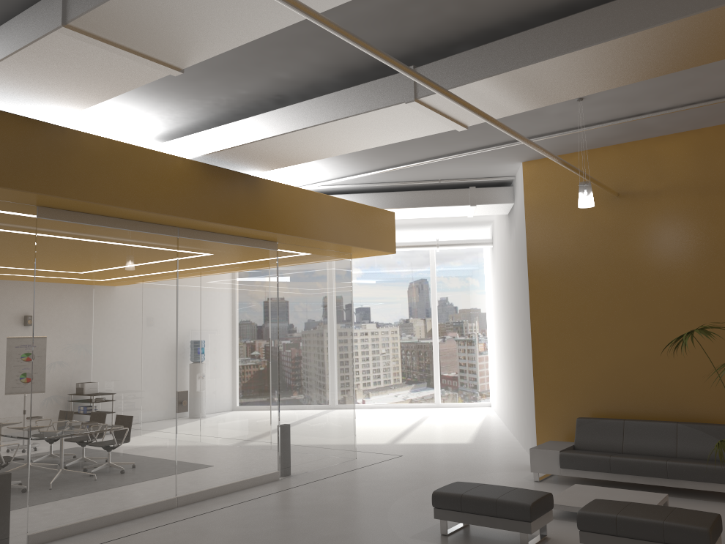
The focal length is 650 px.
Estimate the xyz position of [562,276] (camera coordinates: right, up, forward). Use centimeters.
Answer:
(289, -6, 936)

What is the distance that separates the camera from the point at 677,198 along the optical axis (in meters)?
8.53

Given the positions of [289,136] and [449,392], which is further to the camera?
[449,392]

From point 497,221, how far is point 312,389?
6288mm

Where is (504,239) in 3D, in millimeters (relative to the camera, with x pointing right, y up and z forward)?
(2783, 632, 12731)

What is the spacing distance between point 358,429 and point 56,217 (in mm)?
8588

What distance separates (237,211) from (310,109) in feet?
6.40

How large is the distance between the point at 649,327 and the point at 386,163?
14.3 feet

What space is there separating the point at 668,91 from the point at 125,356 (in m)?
6.65

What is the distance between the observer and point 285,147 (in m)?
7.26

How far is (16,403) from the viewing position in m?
6.18

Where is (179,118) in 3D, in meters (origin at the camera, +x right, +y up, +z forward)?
(-2.14, 1.80, 7.60)

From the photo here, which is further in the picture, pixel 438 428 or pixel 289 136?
pixel 438 428

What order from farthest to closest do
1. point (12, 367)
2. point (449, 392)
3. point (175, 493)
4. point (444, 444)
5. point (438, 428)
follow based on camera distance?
point (449, 392)
point (438, 428)
point (444, 444)
point (175, 493)
point (12, 367)

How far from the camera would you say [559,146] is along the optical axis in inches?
357

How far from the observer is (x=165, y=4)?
4.28 metres

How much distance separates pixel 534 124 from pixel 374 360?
10781 millimetres

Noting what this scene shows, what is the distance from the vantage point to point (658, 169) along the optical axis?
28.5ft

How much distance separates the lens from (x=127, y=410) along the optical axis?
7126 millimetres

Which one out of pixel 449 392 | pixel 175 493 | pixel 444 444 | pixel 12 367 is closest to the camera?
pixel 12 367

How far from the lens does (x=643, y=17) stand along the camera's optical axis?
470cm

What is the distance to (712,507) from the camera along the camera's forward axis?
6920 millimetres

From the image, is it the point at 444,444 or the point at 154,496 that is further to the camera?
the point at 444,444
